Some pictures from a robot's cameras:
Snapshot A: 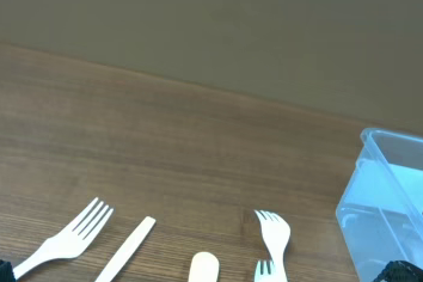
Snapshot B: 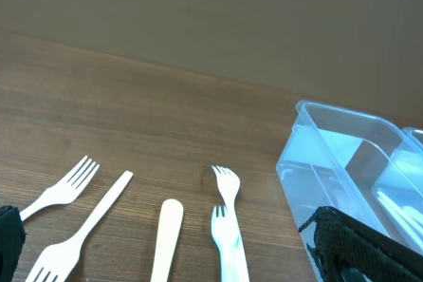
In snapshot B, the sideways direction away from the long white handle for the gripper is right.
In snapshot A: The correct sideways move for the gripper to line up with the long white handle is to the left.
